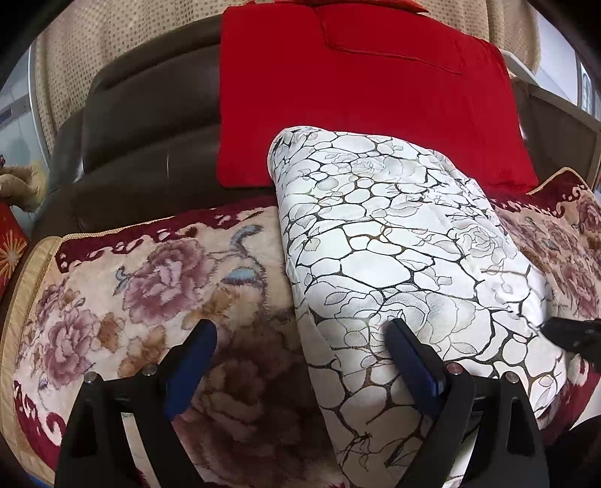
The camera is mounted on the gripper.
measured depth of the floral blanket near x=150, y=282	8.9 inches
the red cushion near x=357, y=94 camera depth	13.9 inches
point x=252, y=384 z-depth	5.8 inches
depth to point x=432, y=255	5.2 inches
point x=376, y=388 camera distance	3.3 inches
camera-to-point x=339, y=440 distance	3.1 inches
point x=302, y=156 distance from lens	8.3 inches
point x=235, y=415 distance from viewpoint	5.1 inches
